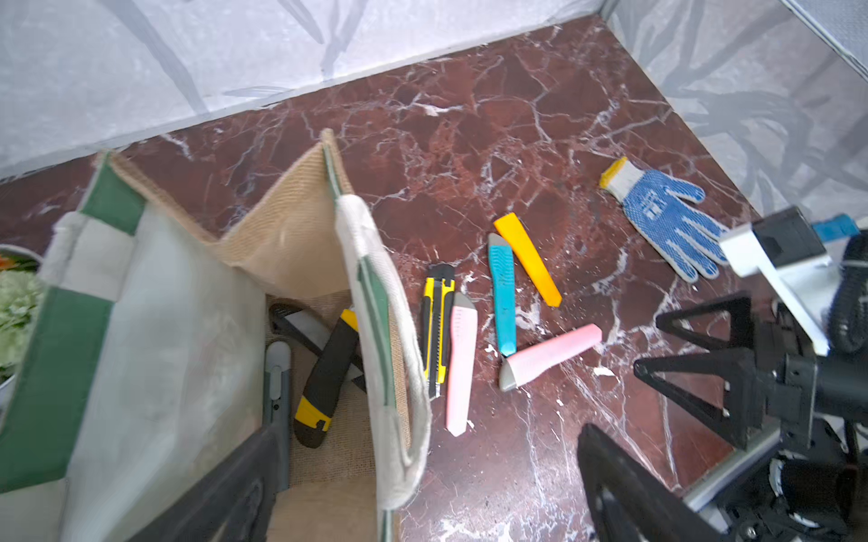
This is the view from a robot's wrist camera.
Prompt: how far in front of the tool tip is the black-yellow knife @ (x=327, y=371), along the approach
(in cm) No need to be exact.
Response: I'd say 19cm.

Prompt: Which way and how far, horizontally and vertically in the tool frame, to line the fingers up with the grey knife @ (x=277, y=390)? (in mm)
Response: It's 172mm to the left and 179mm down in the gripper's frame.

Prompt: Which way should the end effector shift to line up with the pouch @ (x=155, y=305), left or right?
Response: Pretty sure it's left.

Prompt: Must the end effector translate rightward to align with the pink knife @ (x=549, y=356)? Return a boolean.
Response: True

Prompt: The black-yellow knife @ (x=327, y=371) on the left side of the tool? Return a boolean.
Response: True

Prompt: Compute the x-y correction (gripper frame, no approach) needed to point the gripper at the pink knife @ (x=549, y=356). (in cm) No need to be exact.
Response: To center the pink knife @ (x=549, y=356) on the tool axis, the gripper moves 15cm to the right and 18cm down.

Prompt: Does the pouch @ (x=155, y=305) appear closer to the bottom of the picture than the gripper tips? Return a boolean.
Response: False.

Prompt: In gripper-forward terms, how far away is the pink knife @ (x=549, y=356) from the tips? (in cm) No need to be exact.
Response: About 24cm, forward only.

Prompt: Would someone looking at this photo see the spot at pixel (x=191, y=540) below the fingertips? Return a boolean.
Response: True.

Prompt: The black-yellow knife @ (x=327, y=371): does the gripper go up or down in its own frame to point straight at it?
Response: Shift down.

